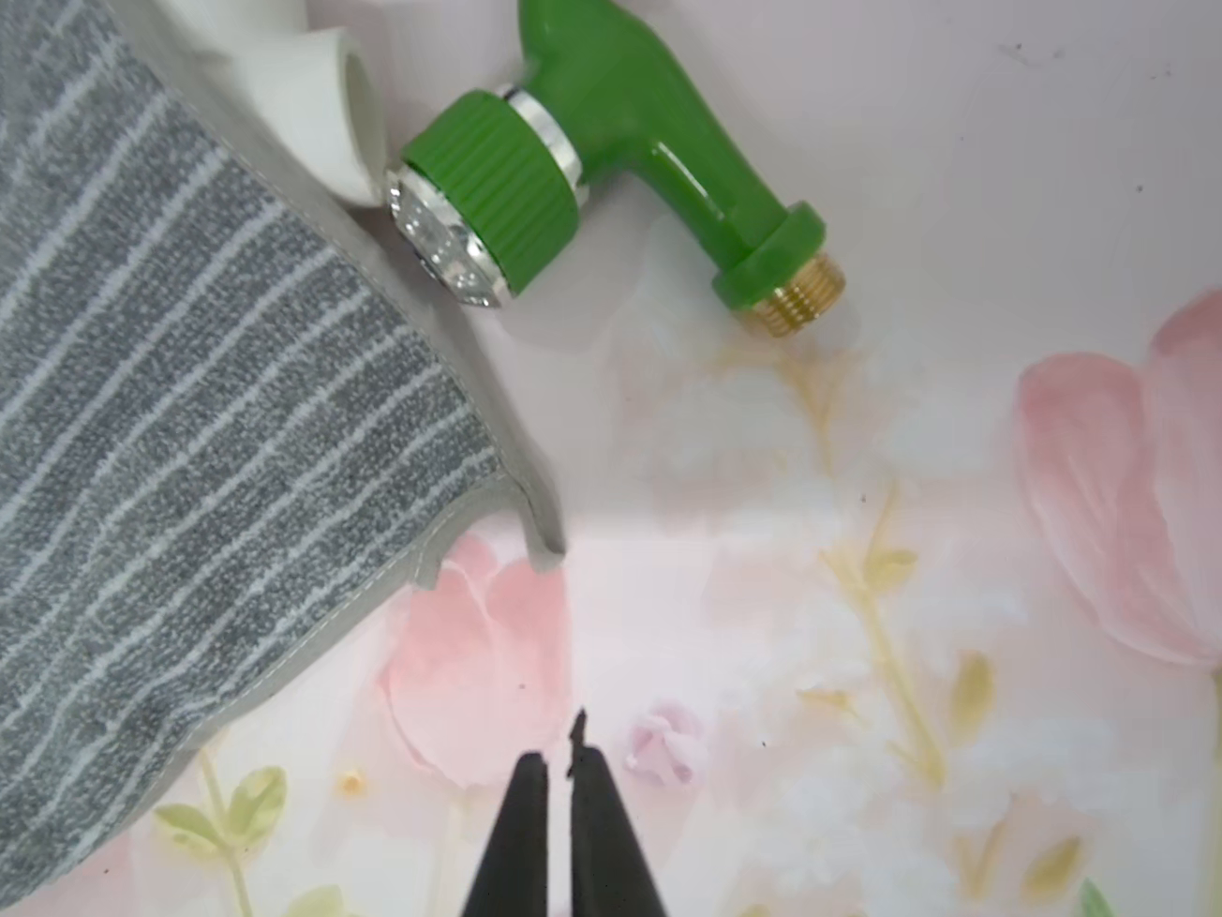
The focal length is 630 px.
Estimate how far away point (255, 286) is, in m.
0.138
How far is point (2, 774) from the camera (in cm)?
16.8
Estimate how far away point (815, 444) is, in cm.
17.1
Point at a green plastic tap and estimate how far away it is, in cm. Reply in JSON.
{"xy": [603, 110], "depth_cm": 13.7}
